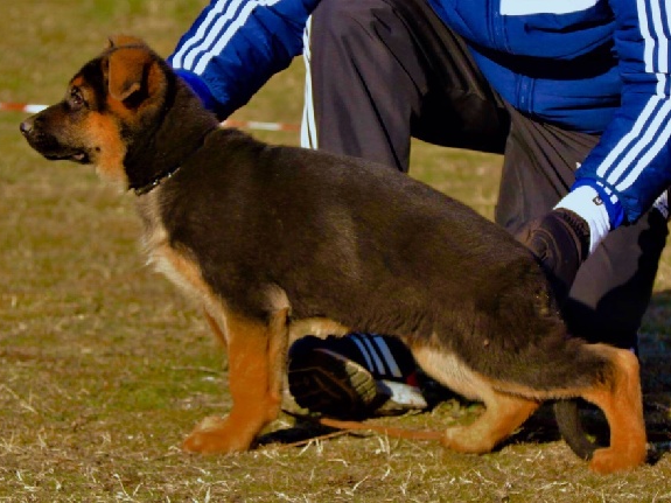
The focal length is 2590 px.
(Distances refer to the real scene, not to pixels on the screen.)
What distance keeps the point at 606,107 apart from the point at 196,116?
2109 millimetres

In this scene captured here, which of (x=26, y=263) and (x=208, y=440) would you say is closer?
(x=208, y=440)

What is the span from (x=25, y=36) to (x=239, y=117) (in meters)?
8.07

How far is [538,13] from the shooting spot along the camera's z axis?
9605mm

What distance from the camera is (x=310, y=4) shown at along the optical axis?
1039 centimetres

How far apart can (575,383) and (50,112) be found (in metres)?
2.06

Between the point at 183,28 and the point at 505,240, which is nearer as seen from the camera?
the point at 505,240

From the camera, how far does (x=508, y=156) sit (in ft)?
36.0

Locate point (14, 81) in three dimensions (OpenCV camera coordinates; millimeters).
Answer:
(-3898, -2070, 31476)

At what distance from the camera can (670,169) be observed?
8478 millimetres

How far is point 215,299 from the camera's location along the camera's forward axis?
27.5 ft

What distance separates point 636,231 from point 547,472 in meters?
2.25

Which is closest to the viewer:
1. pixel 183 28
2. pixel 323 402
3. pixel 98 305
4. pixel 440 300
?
pixel 440 300

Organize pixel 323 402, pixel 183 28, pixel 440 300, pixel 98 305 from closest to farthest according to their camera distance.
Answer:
pixel 440 300 < pixel 323 402 < pixel 98 305 < pixel 183 28

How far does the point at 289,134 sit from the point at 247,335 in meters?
18.1

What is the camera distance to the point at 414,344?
834 centimetres

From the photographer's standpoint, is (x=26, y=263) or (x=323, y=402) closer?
(x=323, y=402)

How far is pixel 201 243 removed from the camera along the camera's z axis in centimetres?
831

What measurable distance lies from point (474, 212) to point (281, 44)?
230 cm

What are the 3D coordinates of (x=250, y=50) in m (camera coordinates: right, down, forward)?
(-0.33, -0.78, 10.13)

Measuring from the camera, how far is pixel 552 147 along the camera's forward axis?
10597 millimetres

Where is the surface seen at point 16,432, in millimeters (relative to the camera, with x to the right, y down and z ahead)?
(-1132, 643, 9210)

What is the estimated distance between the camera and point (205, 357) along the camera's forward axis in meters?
11.8
